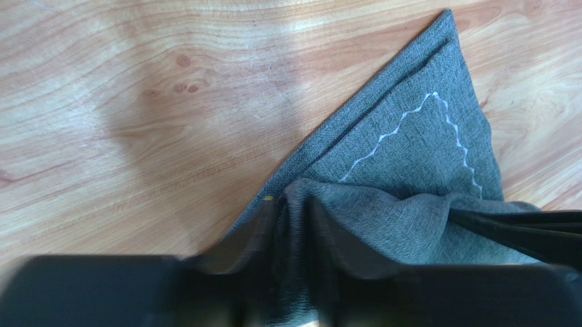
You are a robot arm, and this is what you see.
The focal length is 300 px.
Prompt: the napkin at column 410, row 156 less than 4.6 centimeters from the end effector fingertips
Yes or no?
Response: No.

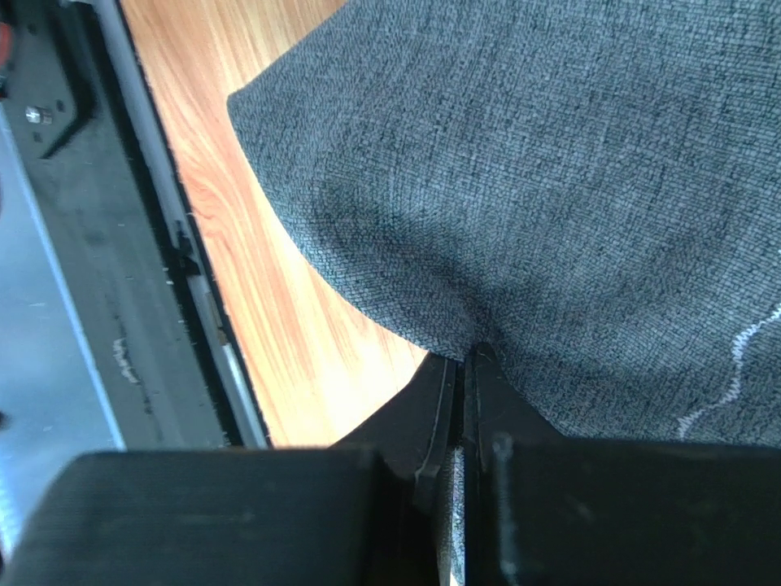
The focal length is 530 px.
Prompt: the metal rail at column 129, row 244 less than 10 centimeters from the end effector fingertips
Yes or no?
Response: No.

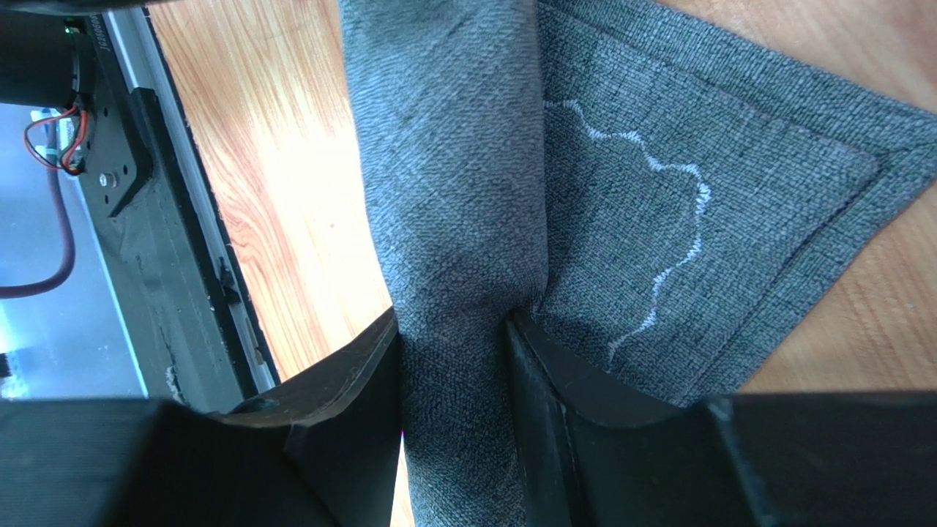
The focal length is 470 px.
Prompt: the roll at column 452, row 165 less than 3 centimeters from the end effector fingertips
Yes or no?
Response: No.

